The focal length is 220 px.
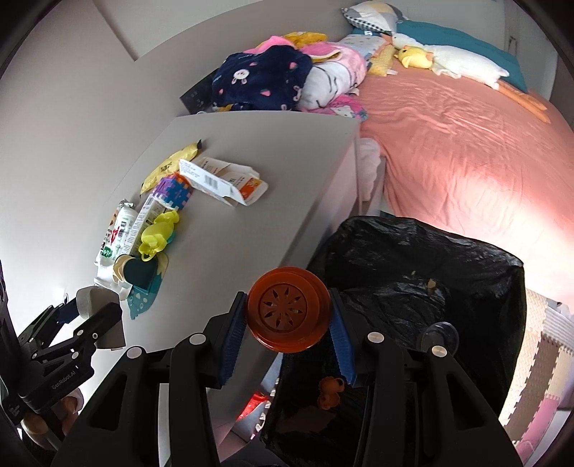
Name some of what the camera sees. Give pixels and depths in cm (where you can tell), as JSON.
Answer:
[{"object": "grey foam elbow", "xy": [93, 298]}, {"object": "table", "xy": [251, 230], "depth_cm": 24.0}, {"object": "orange round lid", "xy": [288, 313], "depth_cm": 9.9}, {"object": "open black trash bag", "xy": [412, 287], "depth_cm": 40.7}, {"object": "clear cup", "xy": [439, 336]}]

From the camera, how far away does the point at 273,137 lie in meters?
0.300

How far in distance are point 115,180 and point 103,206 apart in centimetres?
7.1

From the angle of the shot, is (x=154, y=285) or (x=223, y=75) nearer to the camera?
(x=154, y=285)

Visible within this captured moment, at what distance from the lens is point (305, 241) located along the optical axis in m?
0.245

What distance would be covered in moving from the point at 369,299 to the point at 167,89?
0.724 metres

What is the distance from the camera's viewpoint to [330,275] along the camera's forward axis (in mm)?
342

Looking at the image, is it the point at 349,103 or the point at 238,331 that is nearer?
the point at 238,331

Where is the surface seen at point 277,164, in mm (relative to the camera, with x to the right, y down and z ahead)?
(-13, -100, 272)

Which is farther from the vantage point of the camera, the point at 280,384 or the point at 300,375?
the point at 300,375

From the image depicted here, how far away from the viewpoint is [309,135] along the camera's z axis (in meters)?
0.281

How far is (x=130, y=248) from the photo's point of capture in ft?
0.833

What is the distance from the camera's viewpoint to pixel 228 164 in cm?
26.4

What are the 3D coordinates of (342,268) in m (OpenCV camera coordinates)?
(0.096, 0.046, 0.369)

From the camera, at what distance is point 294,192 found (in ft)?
0.803

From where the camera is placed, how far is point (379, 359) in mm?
62

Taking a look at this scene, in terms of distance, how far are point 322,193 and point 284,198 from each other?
44 mm

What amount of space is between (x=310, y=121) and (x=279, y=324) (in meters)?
0.295
